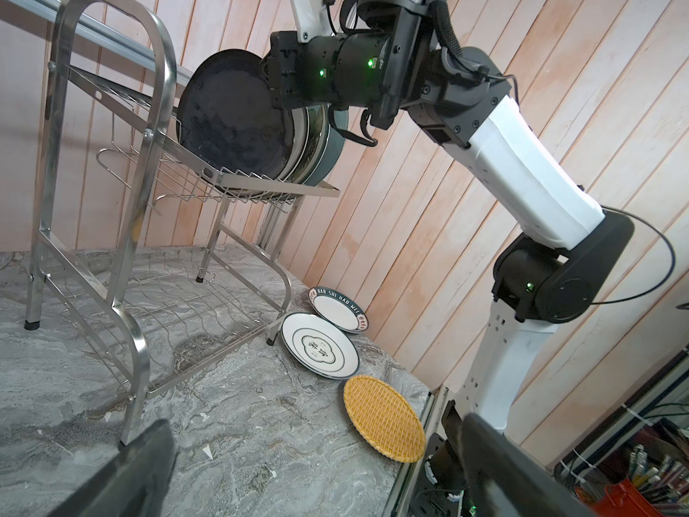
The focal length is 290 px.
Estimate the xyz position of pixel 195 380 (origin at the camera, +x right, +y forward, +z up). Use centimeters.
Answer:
(-24.1, 43.9, -18.3)

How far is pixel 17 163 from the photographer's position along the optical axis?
43.4cm

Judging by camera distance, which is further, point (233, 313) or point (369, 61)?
point (233, 313)

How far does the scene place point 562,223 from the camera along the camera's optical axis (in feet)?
1.171

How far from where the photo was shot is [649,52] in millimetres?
651

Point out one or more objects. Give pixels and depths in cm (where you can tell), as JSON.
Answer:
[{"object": "dish rack", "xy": [146, 132], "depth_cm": 23.8}, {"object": "yellow woven plate", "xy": [383, 418], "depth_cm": 57.0}, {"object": "lettered dark band", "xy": [348, 303]}]

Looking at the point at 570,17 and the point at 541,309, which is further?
the point at 570,17

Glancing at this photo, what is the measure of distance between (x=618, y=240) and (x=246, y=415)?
1.721 feet

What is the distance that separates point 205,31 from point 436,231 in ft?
2.303

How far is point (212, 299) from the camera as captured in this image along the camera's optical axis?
62.6 cm

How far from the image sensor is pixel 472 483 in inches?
3.51

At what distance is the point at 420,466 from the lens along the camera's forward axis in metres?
0.519

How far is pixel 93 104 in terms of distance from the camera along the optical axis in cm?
48.7

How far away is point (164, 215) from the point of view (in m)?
0.699

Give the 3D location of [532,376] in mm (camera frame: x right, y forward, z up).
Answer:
(456, 752, -271)

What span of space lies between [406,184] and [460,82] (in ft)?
1.978

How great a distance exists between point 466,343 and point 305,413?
50.5cm

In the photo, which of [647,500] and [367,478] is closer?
[367,478]
